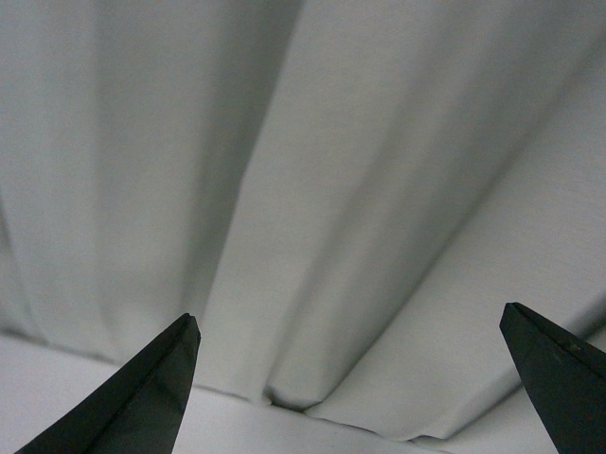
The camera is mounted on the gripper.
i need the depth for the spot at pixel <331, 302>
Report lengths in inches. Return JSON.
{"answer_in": 10}
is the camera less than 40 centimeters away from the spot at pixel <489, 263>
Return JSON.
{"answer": true}
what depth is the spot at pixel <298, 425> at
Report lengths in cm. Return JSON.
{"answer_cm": 38}
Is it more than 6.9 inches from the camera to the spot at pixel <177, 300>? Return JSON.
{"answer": true}
